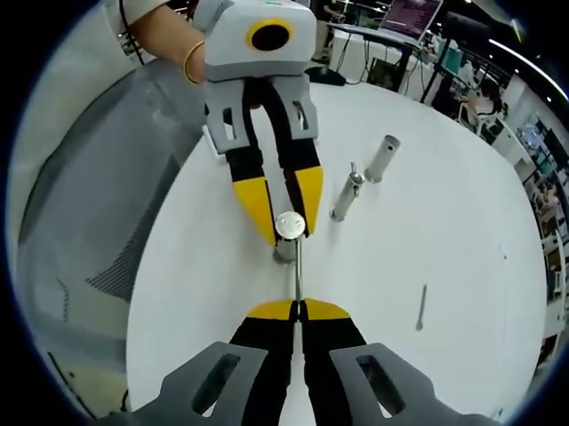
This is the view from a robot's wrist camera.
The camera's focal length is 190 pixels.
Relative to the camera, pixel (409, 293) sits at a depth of 16.0 cm.
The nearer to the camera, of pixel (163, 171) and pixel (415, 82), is pixel (163, 171).
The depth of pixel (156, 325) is 12.7 cm.
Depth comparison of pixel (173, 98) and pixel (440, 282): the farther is pixel (173, 98).
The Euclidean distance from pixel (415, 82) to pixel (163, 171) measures 211.2 cm.
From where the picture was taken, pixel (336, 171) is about 22.8 cm away.
